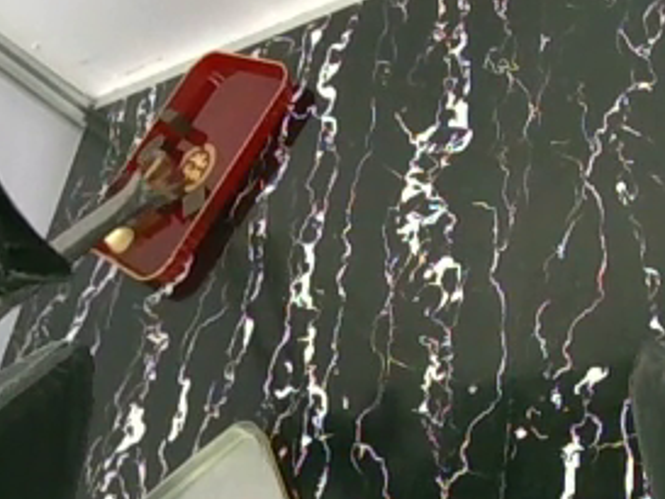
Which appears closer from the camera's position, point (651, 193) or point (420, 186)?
point (651, 193)

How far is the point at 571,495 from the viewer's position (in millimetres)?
532

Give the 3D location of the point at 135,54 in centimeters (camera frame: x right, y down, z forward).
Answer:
(-22.2, -22.0, 108.5)

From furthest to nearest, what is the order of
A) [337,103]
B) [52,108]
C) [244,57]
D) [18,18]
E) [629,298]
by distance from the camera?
1. [52,108]
2. [18,18]
3. [244,57]
4. [337,103]
5. [629,298]

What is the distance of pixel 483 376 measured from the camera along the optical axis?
60.9cm

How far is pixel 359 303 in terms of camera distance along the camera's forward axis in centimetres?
70.8

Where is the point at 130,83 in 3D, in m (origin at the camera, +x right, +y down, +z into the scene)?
(-0.233, -0.192, 1.110)

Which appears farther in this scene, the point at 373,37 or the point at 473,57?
the point at 373,37

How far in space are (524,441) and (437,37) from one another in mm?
380

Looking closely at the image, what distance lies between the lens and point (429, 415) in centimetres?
62.0

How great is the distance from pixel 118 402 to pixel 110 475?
0.221 feet

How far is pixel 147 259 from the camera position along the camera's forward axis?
903 mm

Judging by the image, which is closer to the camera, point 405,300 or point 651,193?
point 651,193

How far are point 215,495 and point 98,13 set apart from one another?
56.9cm

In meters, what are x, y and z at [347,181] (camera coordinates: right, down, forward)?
(0.012, -0.056, 0.787)

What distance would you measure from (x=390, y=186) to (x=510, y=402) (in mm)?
227

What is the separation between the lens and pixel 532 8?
2.465 ft

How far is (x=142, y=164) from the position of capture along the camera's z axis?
96.3cm

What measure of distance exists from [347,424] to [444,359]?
0.275ft

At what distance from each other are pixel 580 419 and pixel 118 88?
0.751 metres

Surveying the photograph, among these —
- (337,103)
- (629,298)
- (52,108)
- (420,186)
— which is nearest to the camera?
(629,298)

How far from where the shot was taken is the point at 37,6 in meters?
1.039

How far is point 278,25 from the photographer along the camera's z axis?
0.970 m
